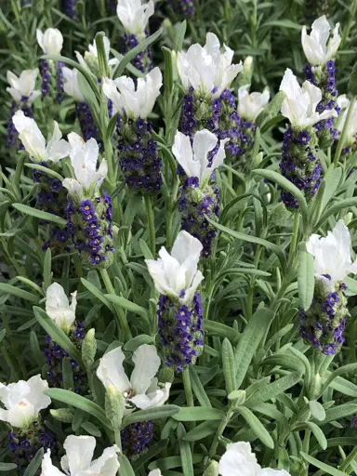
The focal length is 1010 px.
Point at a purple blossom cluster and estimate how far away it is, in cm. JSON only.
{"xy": [52, 205], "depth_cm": 40.4}
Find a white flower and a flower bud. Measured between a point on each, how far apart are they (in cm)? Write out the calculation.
White flower: pixel (138, 376), depth ≈ 35.5 cm
Flower bud: pixel (114, 407), depth ≈ 33.1 cm
Offset across the image ≈ 1.0 cm
Depth offset = 35.5 − 33.1 = 2.4 cm
Distance = √(offset across the image² + depth offset²) = √(1.0² + 2.4²) = 2.6 cm
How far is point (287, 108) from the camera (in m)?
0.37
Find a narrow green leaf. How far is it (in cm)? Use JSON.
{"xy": [257, 427], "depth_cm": 34.8}
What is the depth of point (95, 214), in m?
0.36
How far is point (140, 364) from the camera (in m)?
0.35
